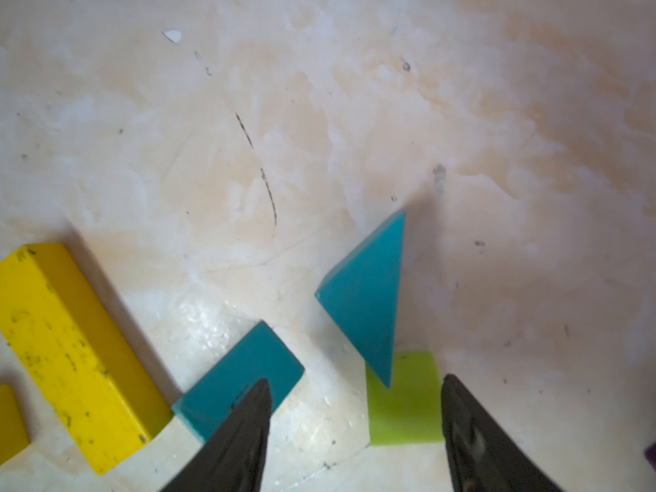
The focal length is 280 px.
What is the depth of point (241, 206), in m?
0.12
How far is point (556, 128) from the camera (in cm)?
11.6
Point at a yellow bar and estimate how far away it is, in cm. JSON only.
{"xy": [67, 349], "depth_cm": 11.1}
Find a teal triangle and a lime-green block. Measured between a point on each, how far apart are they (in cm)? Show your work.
Teal triangle: at (365, 298), depth ≈ 9.2 cm
Lime-green block: at (408, 400), depth ≈ 10.6 cm
Gap across the image ≈ 4.3 cm
Depth gap = 10.6 − 9.2 = 1.4 cm
Total distance = √(gap across the image² + depth gap²) = √(4.3² + 1.4²) = 4.5 cm
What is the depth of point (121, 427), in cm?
11.2
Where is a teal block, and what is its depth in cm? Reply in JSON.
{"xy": [242, 380], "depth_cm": 11.0}
